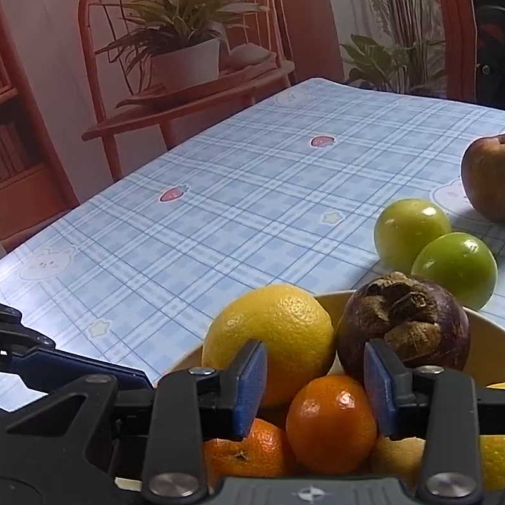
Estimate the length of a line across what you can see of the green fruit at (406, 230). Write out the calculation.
Physical size ~ 4.5 cm
Edges: (380, 257), (433, 204)
Size in the image = sqrt((433 - 380)**2 + (257 - 204)**2) = 75 px
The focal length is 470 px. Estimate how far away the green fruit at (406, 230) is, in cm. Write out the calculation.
Distance from the camera = focal length * physical size / size in the image = 470 * 4.5 / 75 = 28.2 cm
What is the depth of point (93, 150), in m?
0.88
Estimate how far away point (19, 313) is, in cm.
18.0
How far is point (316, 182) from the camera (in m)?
0.41
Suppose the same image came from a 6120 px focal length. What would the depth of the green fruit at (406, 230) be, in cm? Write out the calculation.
Distance from the camera = focal length * physical size / size in the image = 6120 * 4.5 / 75 = 367.2 cm
